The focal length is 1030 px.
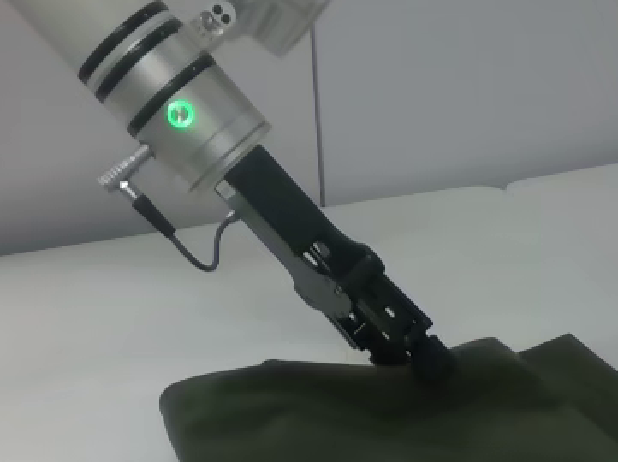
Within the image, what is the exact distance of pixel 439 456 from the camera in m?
0.504

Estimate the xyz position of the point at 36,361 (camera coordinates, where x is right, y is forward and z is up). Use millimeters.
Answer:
(-168, 649, -81)

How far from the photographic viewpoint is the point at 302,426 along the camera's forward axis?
20.92 inches

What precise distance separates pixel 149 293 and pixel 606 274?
0.322 meters

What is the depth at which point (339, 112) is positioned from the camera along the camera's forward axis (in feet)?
2.919

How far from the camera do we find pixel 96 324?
2.284ft

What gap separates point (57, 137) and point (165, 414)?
352 mm

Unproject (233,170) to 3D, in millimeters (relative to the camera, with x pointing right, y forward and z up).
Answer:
(-38, 530, 31)

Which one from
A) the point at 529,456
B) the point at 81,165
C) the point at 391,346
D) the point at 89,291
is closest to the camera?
the point at 529,456

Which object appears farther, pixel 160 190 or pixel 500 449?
pixel 160 190

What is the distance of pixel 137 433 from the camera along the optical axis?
0.559m

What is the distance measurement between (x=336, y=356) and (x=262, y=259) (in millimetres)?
176

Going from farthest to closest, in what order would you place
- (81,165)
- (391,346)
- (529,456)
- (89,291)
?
1. (81,165)
2. (89,291)
3. (391,346)
4. (529,456)

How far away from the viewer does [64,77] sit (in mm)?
827

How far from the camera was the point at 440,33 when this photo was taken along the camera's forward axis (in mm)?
889

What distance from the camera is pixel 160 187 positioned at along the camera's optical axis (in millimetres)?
873

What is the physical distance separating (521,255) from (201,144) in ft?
1.072

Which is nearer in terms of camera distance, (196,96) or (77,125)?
(196,96)

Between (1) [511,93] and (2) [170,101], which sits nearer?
(2) [170,101]

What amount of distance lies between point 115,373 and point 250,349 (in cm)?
8.3

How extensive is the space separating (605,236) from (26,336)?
0.426 metres

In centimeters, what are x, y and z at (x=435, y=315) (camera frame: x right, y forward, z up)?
(8.3, 67.6, -5.6)

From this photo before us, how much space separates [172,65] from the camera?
0.513m
